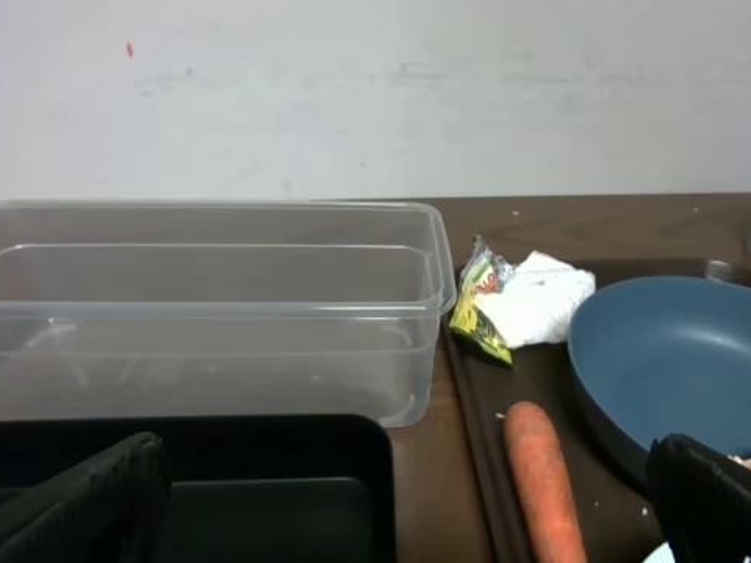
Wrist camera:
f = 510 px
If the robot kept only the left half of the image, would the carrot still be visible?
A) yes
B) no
B)
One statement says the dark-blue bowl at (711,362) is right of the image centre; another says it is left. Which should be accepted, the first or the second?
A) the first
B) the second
A)
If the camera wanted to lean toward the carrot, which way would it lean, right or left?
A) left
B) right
B)
